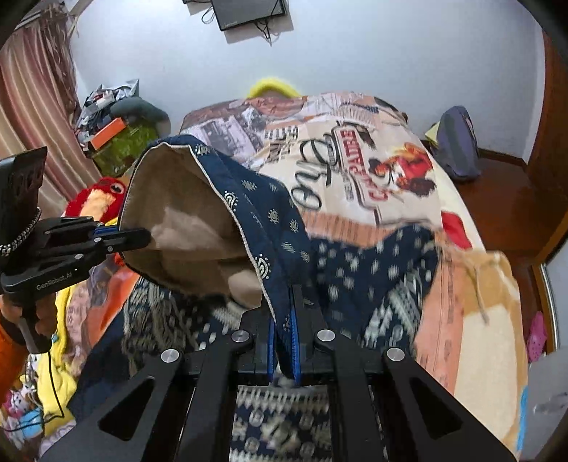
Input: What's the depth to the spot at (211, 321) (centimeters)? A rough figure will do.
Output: About 24 cm from the camera.
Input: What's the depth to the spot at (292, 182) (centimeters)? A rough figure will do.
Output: About 39 cm from the camera.
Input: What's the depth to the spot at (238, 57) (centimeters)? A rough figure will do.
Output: About 106 cm from the camera.
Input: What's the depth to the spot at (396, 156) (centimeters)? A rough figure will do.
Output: About 45 cm from the camera.
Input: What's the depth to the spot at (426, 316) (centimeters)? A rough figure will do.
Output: About 22 cm from the camera.
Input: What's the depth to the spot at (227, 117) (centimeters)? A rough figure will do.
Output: About 61 cm from the camera.
